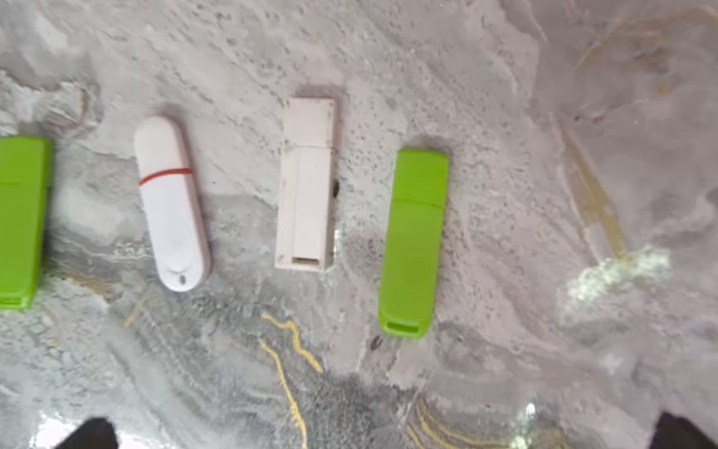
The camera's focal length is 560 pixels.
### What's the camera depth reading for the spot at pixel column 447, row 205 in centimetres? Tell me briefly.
Somewhere near 19.5 cm.

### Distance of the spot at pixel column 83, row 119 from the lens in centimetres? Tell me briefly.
Depth: 21.2 cm.

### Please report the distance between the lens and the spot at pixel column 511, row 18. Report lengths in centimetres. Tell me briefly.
Roughly 18.5 cm from the viewpoint.

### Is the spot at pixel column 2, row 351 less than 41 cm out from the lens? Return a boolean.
True

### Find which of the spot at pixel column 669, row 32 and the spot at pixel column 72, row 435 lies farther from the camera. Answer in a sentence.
The farther one is the spot at pixel column 669, row 32.

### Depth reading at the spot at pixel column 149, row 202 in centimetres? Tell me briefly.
20.2 cm from the camera.

